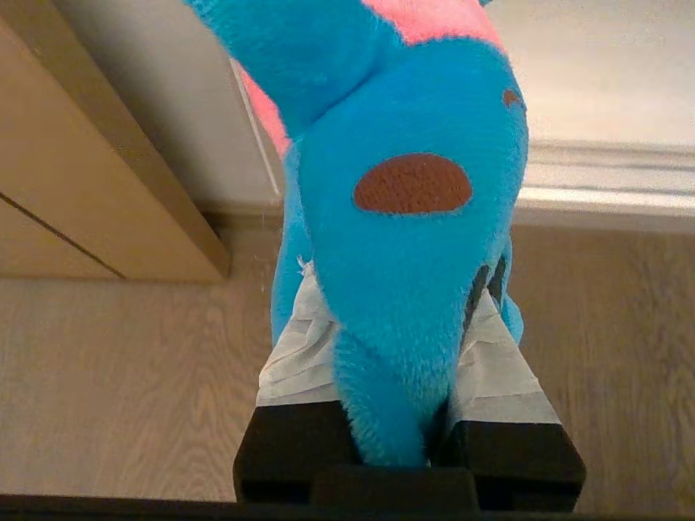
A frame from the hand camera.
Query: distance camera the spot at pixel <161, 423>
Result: 0.628 meters
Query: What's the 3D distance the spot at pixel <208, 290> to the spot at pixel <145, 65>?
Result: 0.343 meters
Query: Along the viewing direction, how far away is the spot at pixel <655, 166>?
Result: 0.685 meters
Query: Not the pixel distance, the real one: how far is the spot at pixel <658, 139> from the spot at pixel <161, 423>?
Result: 0.818 meters
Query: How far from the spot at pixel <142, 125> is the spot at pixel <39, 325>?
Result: 0.372 meters
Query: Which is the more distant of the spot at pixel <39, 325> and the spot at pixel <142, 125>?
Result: the spot at pixel <39, 325>
